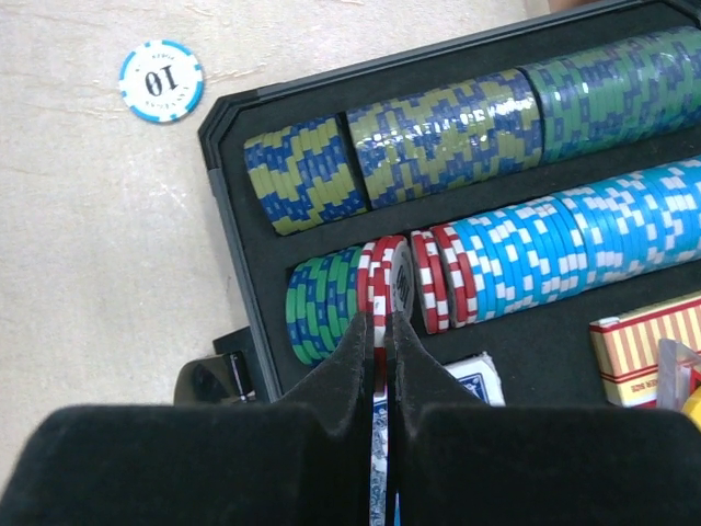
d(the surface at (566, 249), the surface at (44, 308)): 9.5 inches.
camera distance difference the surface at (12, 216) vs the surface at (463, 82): 2.7 inches.
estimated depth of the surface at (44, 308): 9.5 inches.
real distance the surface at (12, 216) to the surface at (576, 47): 10.6 inches.
